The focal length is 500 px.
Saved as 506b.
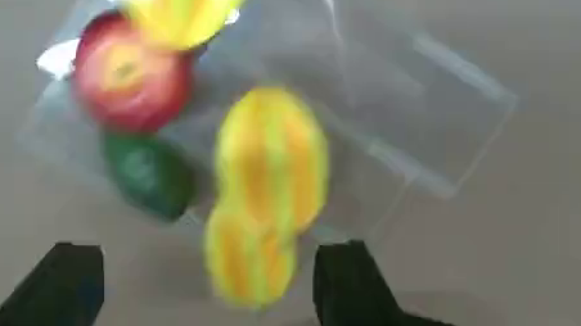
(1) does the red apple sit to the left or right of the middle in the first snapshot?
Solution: Left
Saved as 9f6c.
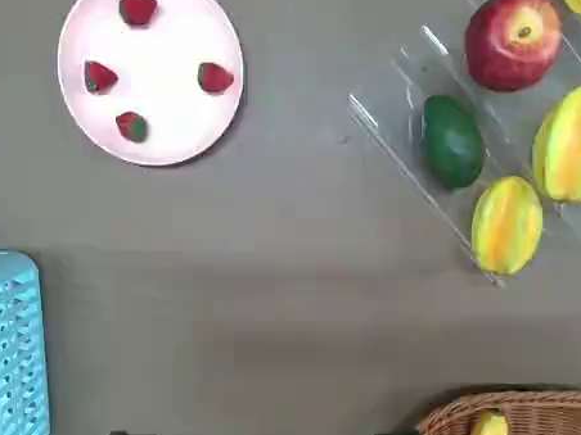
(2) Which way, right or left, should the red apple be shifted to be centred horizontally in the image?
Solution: Left
